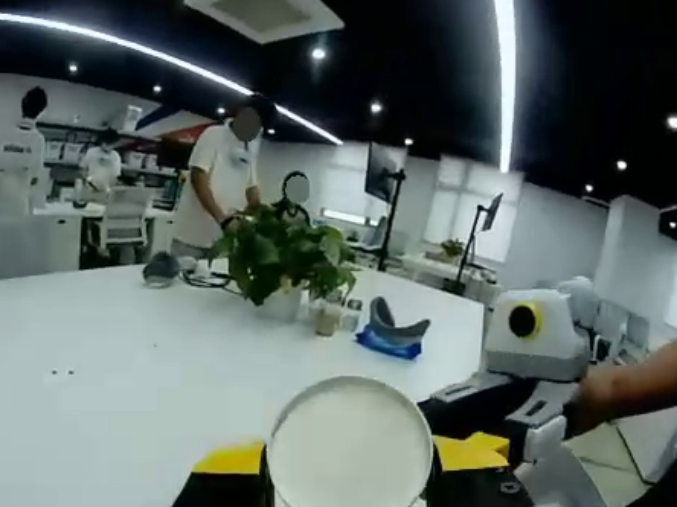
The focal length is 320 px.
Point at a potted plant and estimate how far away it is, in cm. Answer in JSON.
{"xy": [281, 258], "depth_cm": 76.9}
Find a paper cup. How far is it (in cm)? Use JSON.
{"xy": [348, 455], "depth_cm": 8.8}
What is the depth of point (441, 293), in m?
1.85
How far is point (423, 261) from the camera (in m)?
3.74
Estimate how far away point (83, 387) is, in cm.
37.2
